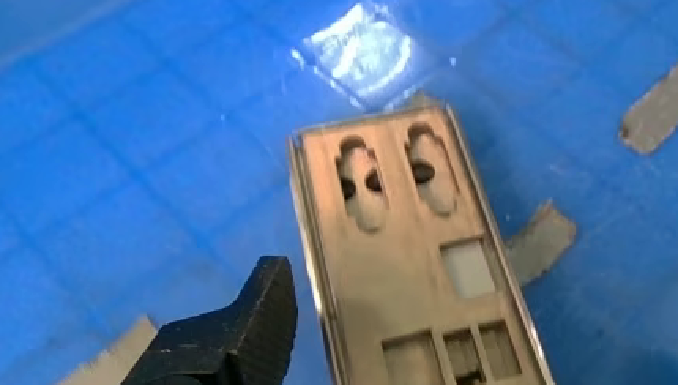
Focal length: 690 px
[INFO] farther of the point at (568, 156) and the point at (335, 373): the point at (568, 156)
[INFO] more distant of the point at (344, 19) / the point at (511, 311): the point at (344, 19)
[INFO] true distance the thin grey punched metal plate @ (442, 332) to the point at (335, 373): 1.0 in
